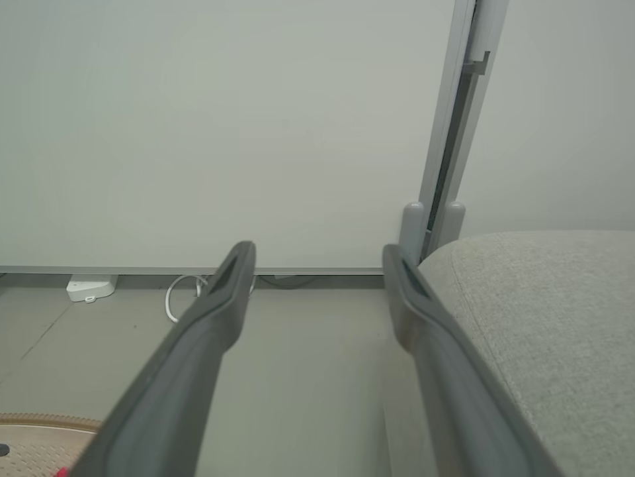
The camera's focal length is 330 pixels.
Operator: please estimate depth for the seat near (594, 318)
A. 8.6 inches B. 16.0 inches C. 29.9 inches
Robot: A
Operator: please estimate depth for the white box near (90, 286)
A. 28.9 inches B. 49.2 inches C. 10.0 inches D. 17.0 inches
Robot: A
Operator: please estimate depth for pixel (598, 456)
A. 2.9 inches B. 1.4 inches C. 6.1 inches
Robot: C
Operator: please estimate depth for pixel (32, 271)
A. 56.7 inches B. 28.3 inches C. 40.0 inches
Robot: B
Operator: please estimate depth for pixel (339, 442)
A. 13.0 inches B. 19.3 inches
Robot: B
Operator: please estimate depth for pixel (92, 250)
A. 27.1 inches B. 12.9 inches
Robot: A
